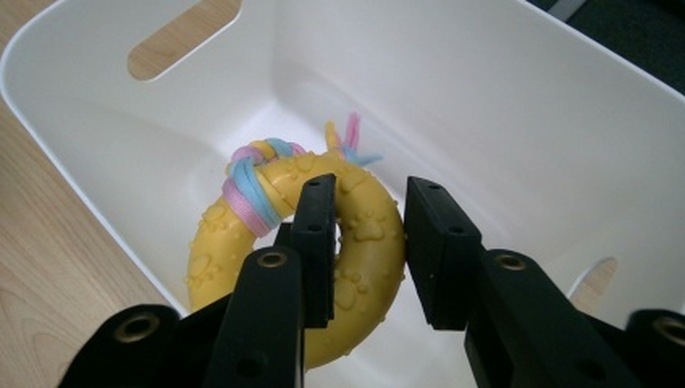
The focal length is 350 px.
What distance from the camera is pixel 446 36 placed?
0.19 metres

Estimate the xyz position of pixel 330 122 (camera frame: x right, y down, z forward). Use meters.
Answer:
(-0.010, -0.059, 0.292)

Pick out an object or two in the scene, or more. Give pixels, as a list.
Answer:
- yellow ring toy (369, 246)

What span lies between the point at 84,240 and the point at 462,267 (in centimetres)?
29.3

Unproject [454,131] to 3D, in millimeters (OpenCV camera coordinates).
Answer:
(76, -42, 236)

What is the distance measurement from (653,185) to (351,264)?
152 millimetres

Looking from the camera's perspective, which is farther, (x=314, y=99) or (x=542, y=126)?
(x=314, y=99)

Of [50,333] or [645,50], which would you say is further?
[645,50]

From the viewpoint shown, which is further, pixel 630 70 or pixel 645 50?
pixel 645 50

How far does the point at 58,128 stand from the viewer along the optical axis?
0.540ft

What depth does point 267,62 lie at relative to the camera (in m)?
0.27

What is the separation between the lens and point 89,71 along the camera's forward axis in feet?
0.58

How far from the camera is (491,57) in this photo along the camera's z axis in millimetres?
180

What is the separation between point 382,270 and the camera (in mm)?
92

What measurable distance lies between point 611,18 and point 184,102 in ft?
4.81

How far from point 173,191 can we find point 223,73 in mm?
96

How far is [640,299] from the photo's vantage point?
0.440ft

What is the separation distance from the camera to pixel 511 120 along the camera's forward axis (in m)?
0.20
